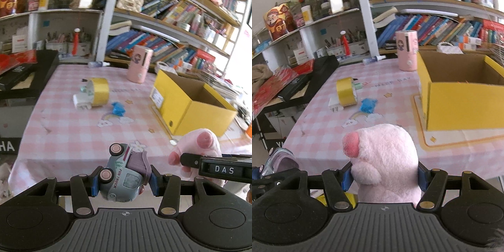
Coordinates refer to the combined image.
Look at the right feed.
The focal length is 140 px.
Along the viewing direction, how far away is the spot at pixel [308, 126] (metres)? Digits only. 0.391
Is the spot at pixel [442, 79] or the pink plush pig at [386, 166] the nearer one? pink plush pig at [386, 166]
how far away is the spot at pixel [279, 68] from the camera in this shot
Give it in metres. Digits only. 0.895
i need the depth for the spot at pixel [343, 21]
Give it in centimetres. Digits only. 78.6
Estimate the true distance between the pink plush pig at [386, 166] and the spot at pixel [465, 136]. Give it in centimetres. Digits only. 25.0
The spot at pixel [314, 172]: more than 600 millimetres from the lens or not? Nope.
